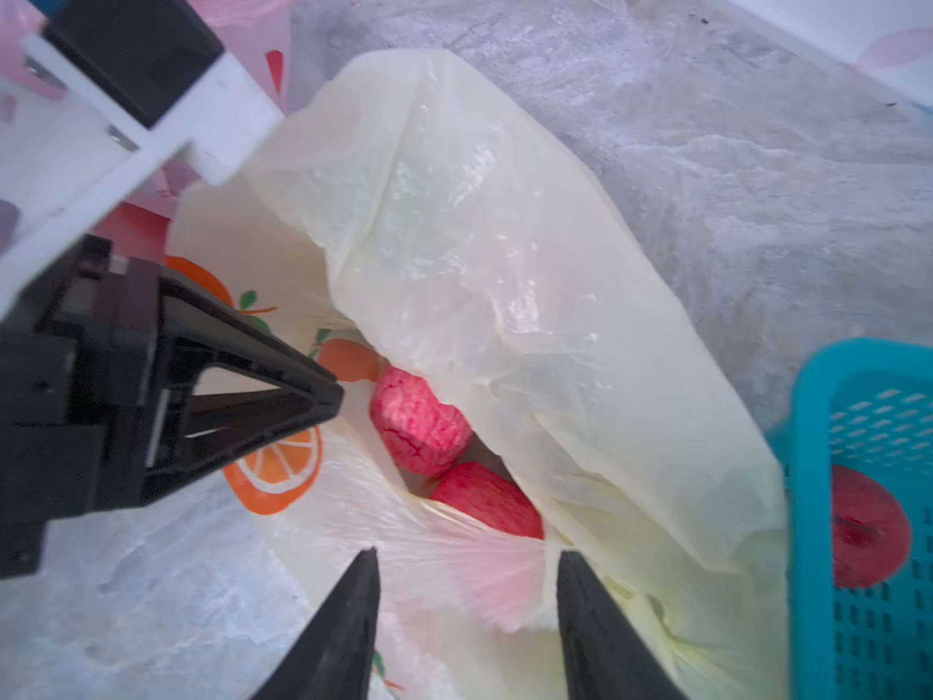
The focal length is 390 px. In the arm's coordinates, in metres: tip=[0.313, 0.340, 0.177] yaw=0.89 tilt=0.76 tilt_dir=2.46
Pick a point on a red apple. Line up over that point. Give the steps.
Red apple: pixel (488, 496)
Where the gripper would land: (480, 525)
Error right in the image ≈ 0.004 m
Error up in the image ≈ 0.012 m
Image right, in the arm's axes = (cos(yaw), sin(yaw)) = (cos(0.89), sin(0.89)) = (0.629, 0.777)
Image up, in the arm's axes = (-sin(yaw), cos(yaw)) = (-0.777, 0.629)
Move = error right * image right + error up * image up = 0.004 * (0.629, 0.777) + 0.012 * (-0.777, 0.629) = (-0.007, 0.011) m
New position = tip + move = (0.313, 0.340) + (-0.007, 0.011) = (0.306, 0.351) m
Length of the move = sqrt((-0.007)^2 + 0.011^2) = 0.013 m
Already lined up (within 0.02 m)? 0.013 < 0.02, so yes
